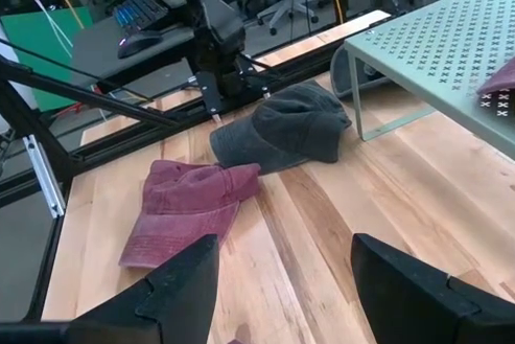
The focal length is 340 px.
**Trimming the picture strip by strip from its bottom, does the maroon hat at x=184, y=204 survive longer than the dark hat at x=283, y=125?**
no

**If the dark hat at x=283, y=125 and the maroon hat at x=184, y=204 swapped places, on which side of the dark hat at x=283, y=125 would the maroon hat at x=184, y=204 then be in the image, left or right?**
right

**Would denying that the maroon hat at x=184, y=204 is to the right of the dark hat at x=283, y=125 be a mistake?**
no

